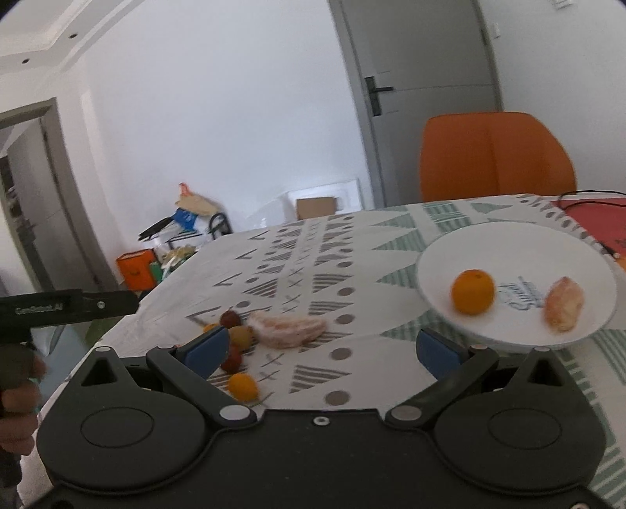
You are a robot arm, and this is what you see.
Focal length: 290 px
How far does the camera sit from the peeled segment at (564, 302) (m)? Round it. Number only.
0.2
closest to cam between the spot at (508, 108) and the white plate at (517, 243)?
white plate at (517, 243)
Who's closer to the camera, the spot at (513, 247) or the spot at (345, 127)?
spot at (513, 247)
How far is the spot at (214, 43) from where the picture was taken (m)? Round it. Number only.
1.4
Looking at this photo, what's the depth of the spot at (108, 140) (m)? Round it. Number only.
1.8
